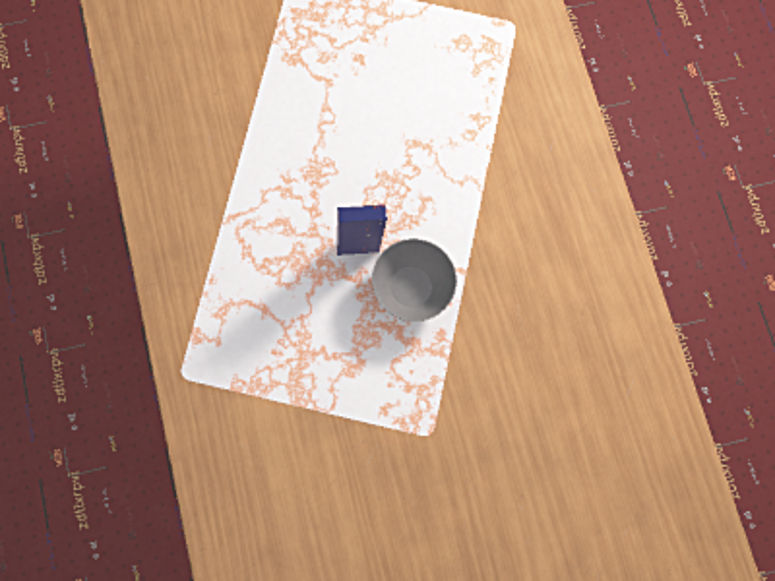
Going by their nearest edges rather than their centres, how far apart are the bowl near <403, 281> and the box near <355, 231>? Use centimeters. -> 1
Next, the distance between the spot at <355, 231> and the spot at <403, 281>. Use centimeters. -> 12
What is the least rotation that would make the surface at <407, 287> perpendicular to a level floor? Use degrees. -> 90
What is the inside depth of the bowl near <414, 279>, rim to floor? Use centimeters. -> 4
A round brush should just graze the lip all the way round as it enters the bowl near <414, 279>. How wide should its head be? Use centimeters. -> 10
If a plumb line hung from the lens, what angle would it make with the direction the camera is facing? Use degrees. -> 13
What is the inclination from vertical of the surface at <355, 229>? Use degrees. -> 1
